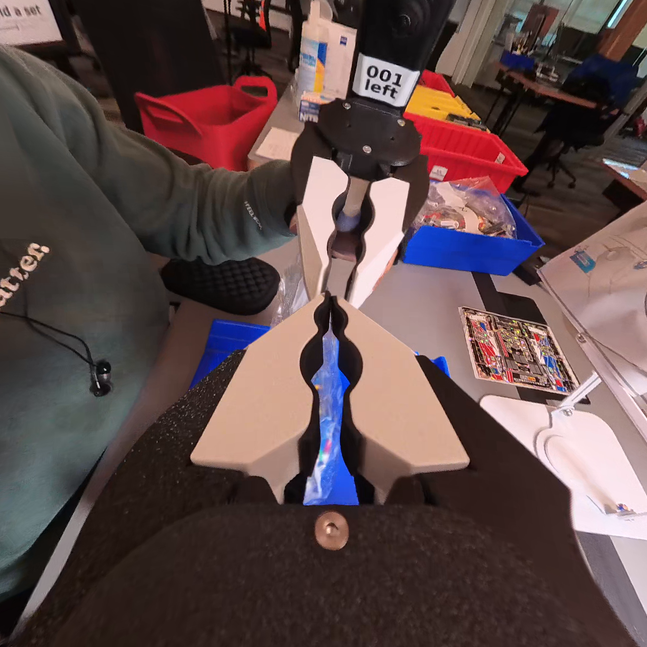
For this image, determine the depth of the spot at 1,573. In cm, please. Approximately 26.8 centimeters
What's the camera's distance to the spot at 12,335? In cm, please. Approximately 24.3 centimeters
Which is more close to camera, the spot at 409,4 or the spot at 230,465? The spot at 230,465
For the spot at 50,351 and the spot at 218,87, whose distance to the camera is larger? The spot at 218,87
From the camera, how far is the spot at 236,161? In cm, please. Approximately 91.2 centimeters
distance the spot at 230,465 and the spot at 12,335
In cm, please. Approximately 28.9 centimeters
